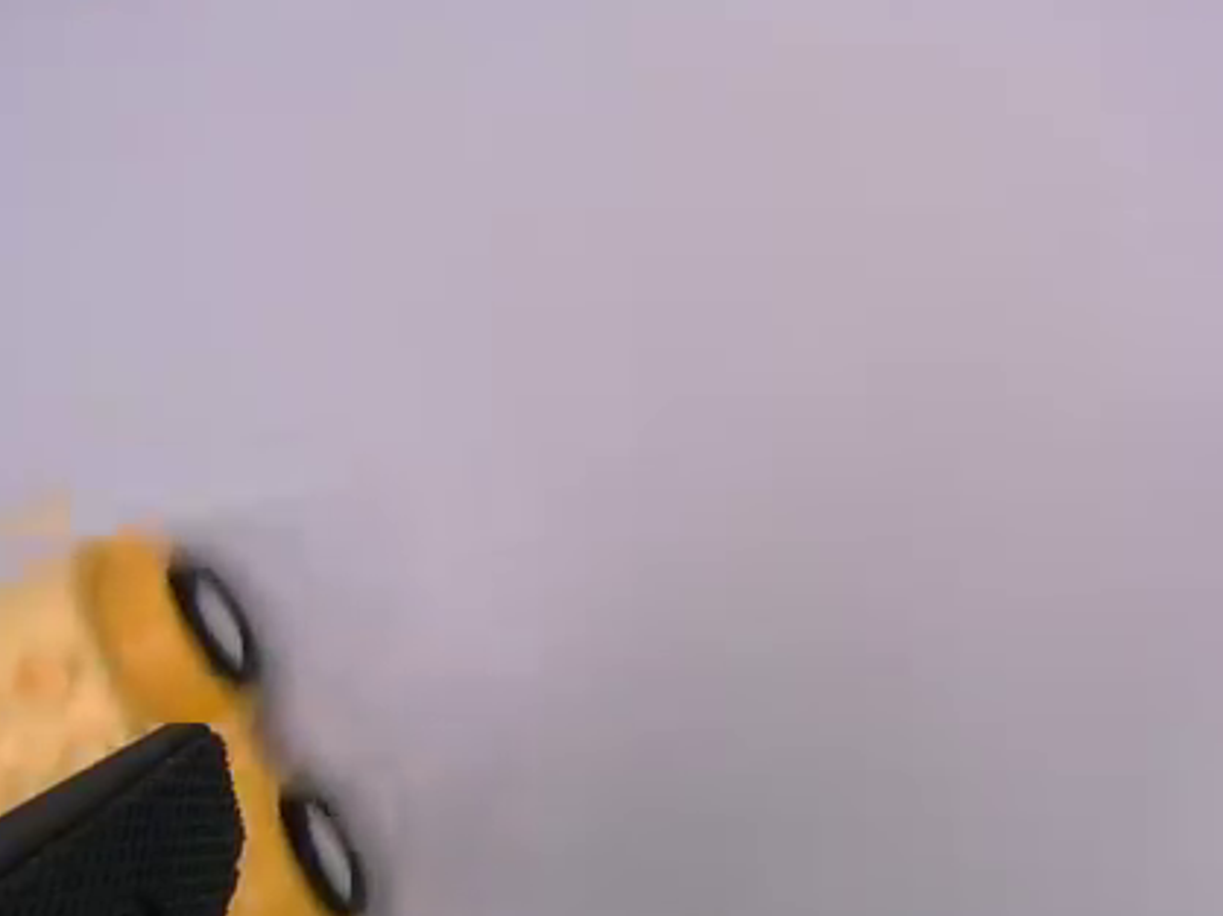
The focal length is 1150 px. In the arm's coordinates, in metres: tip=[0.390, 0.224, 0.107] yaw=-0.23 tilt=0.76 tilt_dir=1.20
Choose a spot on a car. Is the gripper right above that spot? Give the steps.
Car: at (124, 639)
Where the gripper would land: (692, 742)
Error right in the image ≈ -0.097 m
Error up in the image ≈ 0.017 m
Image right, in the arm's axes = (cos(yaw), sin(yaw)) = (cos(-0.23), sin(-0.23)) = (0.974, -0.228)
Image up, in the arm's axes = (-sin(yaw), cos(yaw)) = (0.228, 0.974)
Move = error right × image right + error up × image up = -0.097 × (0.974, -0.228) + 0.017 × (0.228, 0.974) = (-0.091, 0.039) m
Target = tip + move = (0.390, 0.224) + (-0.091, 0.039) = (0.299, 0.263) m
Length of the move = √((-0.091)² + 0.039²) = 0.099 m
Lined up (within 0.02 m)? 0.099 ≥ 0.02, so no
